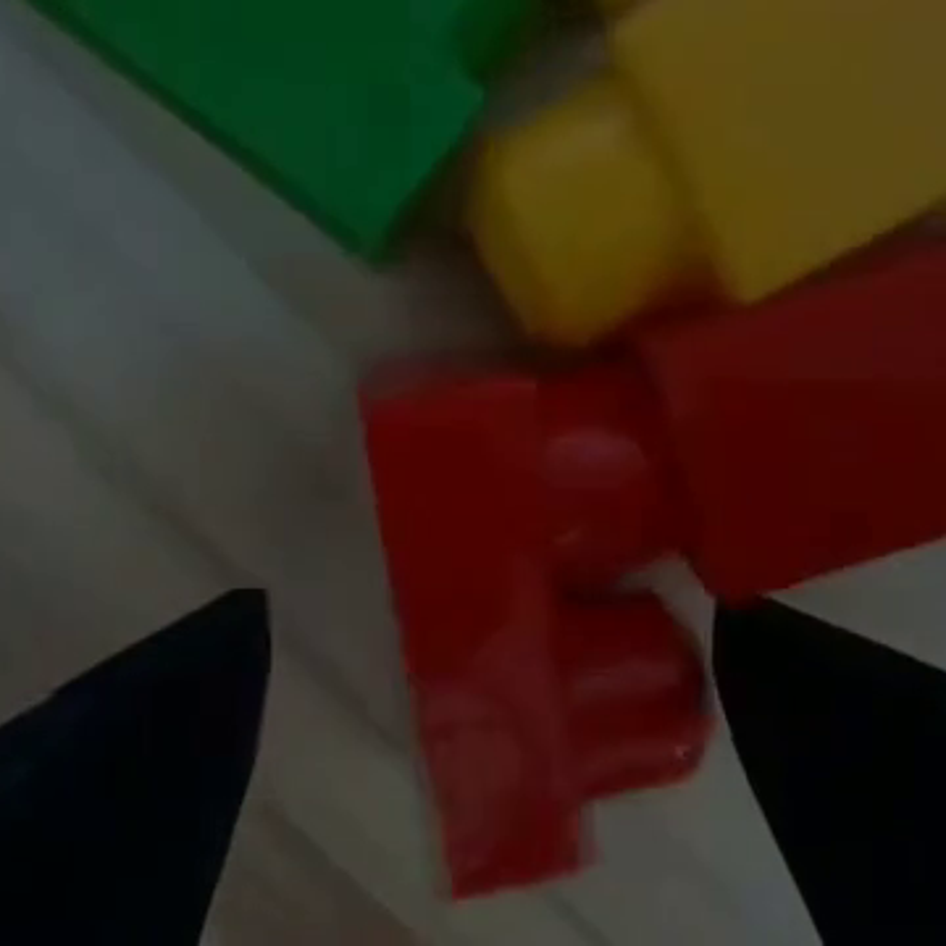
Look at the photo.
In the wrist camera view, aligning the jaws with the green block @ column 332, row 88 takes a move of 1.9 cm to the left and 6.2 cm up.
